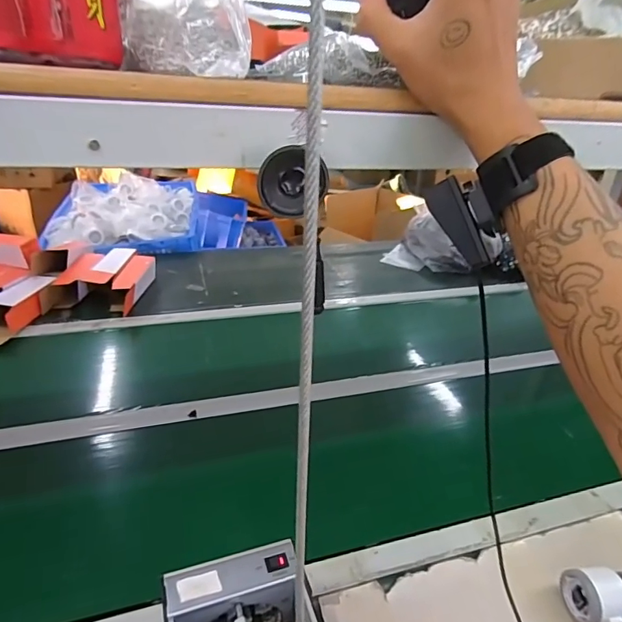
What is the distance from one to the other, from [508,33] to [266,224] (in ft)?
8.128

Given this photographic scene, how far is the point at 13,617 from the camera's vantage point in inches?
38.94

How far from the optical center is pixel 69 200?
1.670 metres

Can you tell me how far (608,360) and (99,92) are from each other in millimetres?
334

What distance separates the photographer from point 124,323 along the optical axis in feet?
3.487

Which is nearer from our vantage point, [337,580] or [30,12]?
[30,12]

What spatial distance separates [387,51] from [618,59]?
24.8 cm

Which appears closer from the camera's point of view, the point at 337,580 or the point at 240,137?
the point at 240,137

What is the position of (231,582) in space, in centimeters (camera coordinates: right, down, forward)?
(-7.2, 24.5, 41.4)

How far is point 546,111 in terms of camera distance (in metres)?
0.378

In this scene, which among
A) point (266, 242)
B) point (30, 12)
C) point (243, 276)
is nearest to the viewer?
point (30, 12)

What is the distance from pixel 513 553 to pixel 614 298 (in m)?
0.503

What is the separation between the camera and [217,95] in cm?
30.1

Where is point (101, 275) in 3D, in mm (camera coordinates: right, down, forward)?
(-523, -88, 1142)

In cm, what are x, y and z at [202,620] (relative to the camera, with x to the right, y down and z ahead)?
(-9.6, 27.4, 40.5)

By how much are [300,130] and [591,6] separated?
0.722m

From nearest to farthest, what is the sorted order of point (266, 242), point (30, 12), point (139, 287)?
point (30, 12) < point (139, 287) < point (266, 242)

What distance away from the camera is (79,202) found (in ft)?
4.880

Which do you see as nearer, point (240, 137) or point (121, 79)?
point (121, 79)

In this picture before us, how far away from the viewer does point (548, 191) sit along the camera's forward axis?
0.283 metres

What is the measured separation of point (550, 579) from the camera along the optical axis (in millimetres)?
582

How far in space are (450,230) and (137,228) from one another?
127.0 centimetres

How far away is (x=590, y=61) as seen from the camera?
1.400 feet
